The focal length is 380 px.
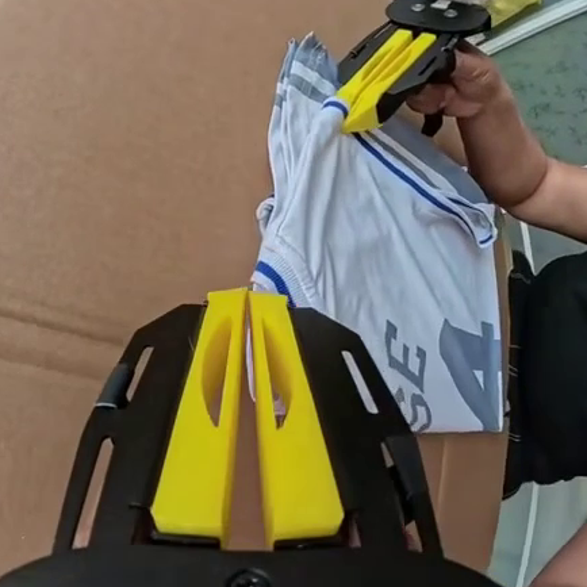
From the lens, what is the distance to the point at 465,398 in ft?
1.66

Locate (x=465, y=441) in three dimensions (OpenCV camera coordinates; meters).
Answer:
(0.259, 0.214, 0.512)

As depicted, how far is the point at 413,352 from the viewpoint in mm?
415

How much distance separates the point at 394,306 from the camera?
398 millimetres

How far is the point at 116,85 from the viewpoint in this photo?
0.786 feet

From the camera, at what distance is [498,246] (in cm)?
74.7

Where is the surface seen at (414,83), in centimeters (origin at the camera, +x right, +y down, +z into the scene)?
(11.6, -19.0, 31.3)

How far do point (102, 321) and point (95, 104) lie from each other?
15.5 centimetres

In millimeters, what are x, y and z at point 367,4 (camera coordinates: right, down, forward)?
(156, -534, 591)

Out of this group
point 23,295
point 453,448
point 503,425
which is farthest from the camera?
point 503,425

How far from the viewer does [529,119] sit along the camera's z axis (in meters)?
1.90

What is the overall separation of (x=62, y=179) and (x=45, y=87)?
0.242 ft

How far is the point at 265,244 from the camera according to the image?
0.28 m

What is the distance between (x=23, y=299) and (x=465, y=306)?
0.56m

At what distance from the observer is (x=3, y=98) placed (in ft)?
0.59

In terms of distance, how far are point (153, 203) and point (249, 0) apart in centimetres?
30.9

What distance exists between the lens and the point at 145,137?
0.821 ft

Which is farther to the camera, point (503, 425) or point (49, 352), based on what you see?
point (503, 425)

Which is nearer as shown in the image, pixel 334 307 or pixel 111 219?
pixel 111 219

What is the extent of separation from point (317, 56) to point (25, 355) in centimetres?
42.6

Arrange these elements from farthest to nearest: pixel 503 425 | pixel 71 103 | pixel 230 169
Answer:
pixel 503 425 → pixel 230 169 → pixel 71 103

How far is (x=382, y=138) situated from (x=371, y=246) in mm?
174

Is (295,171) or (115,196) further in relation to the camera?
(295,171)
